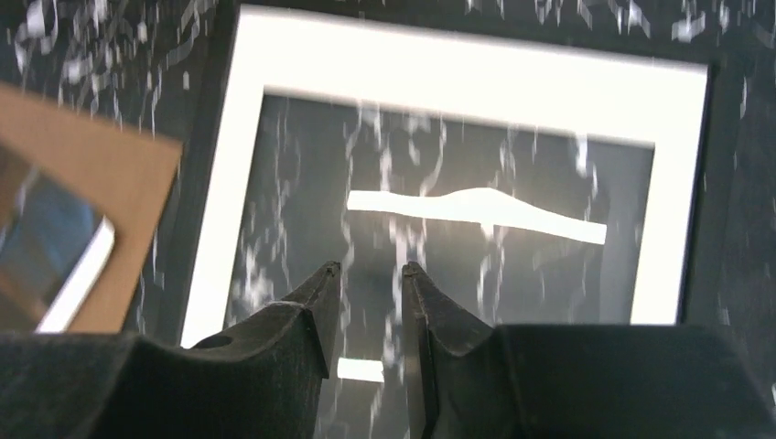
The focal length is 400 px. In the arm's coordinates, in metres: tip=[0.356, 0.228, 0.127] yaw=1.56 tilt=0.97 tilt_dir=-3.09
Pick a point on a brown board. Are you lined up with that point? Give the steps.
Brown board: at (114, 165)
Spot straight below the gripper: (389, 266)
Gap right in the picture: about -0.190 m
Gap up in the picture: about 0.070 m
Picture right, in the arm's axes = (cos(yaw), sin(yaw)) = (cos(1.56), sin(1.56)) = (0.011, 1.000)
Picture up, in the arm's axes = (-sin(yaw), cos(yaw)) = (-1.000, 0.011)
Move = gap right * picture right + gap up * picture up = -0.190 * (0.011, 1.000) + 0.070 * (-1.000, 0.011) = (-0.072, -0.189) m
New position = tip + move = (0.356, 0.228) + (-0.072, -0.189) = (0.284, 0.039) m
Length of the move = sqrt((-0.072)^2 + (-0.189)^2) = 0.202 m
Lined up (within 0.02 m)? 0.202 >= 0.02, so no
